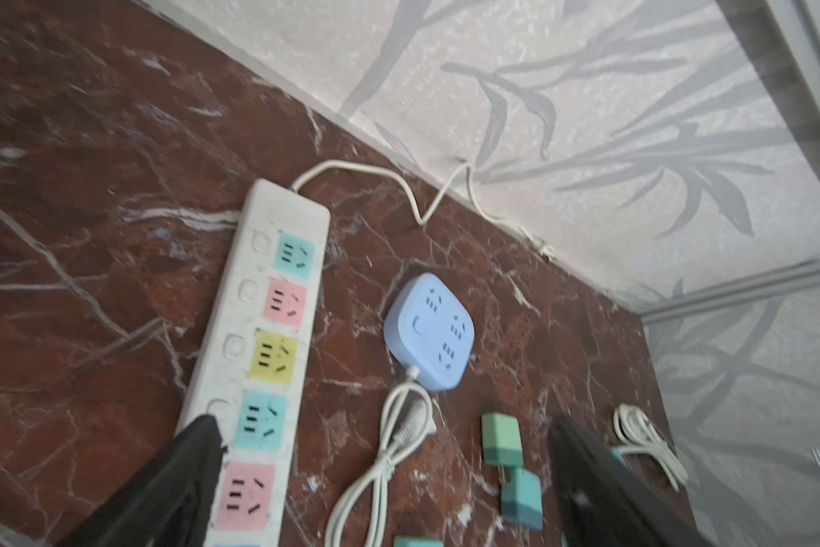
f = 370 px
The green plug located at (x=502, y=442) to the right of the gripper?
yes
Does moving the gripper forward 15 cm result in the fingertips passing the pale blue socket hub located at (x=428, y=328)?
no
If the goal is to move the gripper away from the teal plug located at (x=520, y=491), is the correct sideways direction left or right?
left
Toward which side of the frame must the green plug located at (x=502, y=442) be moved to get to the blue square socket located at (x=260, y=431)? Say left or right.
left
